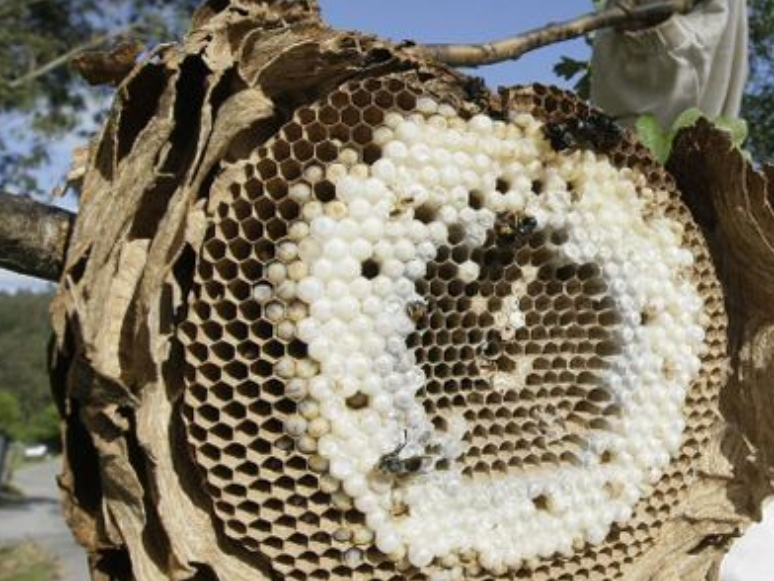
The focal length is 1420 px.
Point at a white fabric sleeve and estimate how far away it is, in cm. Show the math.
Position in the image: (680, 58)
Edge pixels: (597, 105), (747, 16)
Size in the image = √((747 − 597)² + (105 − 16)²) = 174 px
Real size ≈ 14.8 cm
Depth = focal length × real size ÷ size in the image = 1420 × 14.8 ÷ 174 = 120.8 cm
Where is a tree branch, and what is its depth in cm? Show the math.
Position in the image: (551, 34)
Edge pixels: (411, 50), (694, 0)
Size in the image = √((694 − 411)² + (50 − 0)²) = 287 px
Real size ≈ 18.3 cm
Depth = focal length × real size ÷ size in the image = 1420 × 18.3 ÷ 287 = 90.5 cm
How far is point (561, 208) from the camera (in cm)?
78.5
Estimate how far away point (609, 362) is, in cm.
80.9
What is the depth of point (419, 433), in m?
0.763
